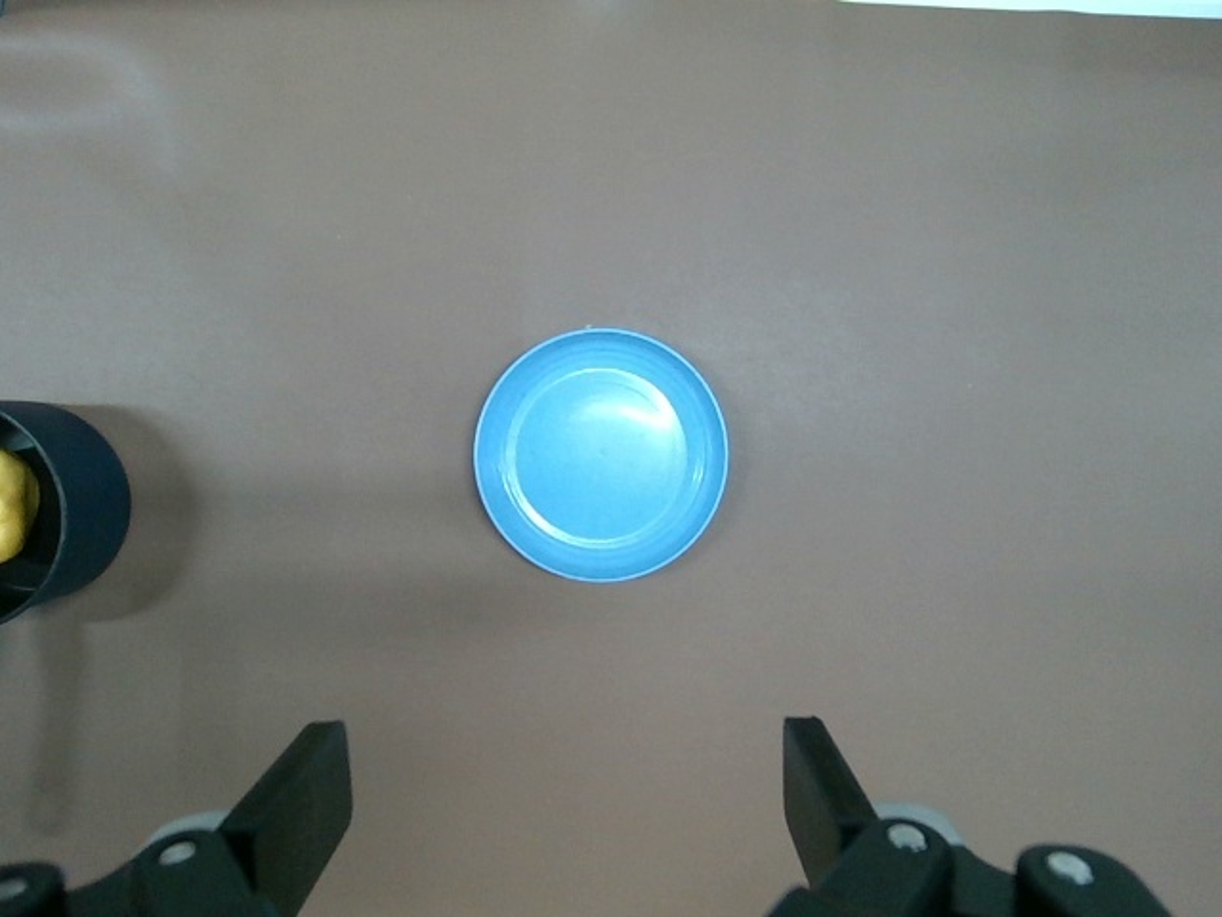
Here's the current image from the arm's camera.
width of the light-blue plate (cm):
19.8
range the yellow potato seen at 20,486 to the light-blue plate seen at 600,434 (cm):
44.0
